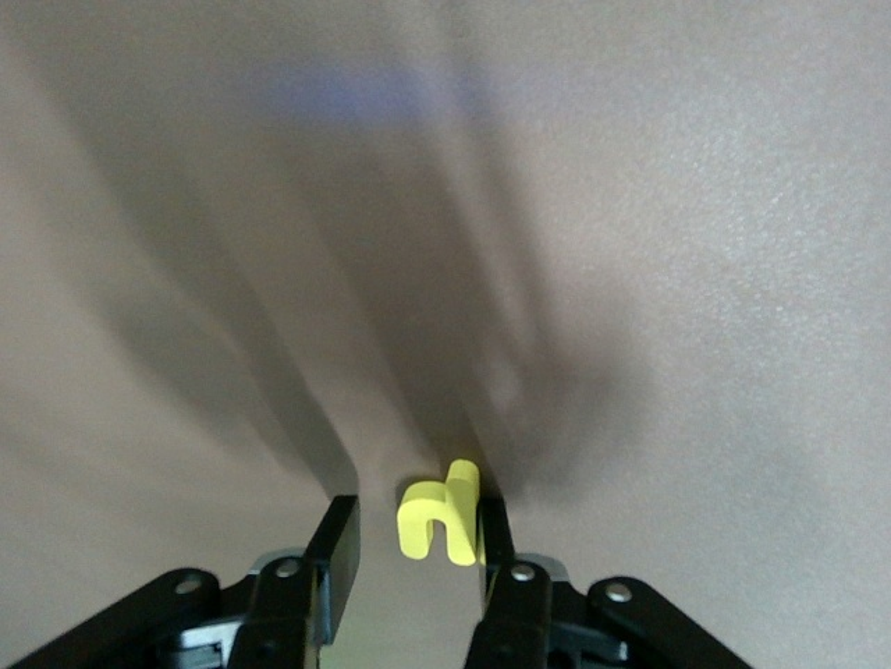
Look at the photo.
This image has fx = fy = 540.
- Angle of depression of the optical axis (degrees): 61°
